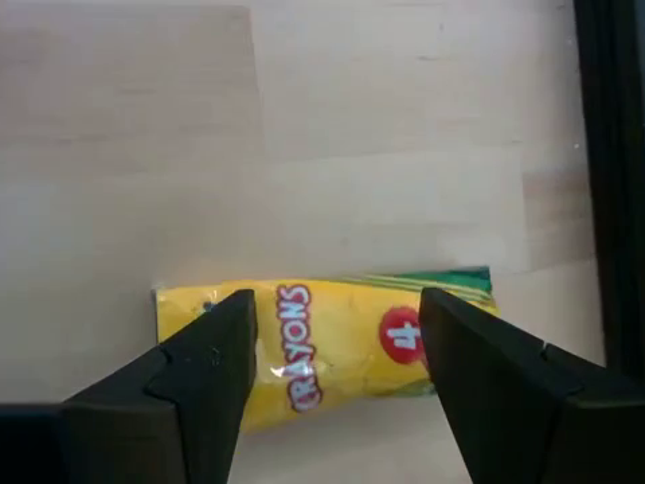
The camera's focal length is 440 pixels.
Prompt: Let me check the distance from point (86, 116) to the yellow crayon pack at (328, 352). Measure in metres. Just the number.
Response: 0.088

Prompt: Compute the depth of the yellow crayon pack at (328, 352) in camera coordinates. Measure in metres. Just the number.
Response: 0.113

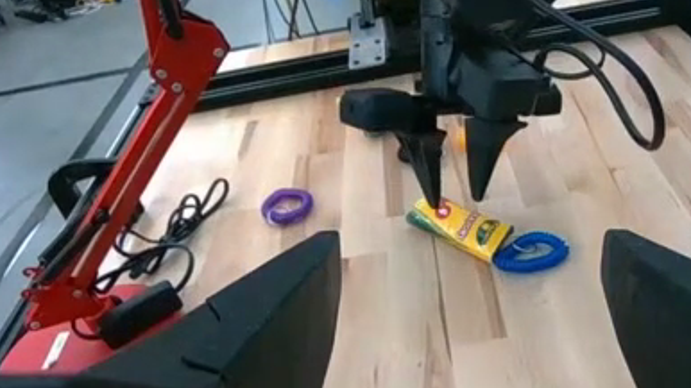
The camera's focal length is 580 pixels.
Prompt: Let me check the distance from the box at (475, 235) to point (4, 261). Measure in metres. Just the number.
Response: 2.244

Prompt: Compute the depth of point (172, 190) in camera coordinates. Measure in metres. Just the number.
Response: 0.680

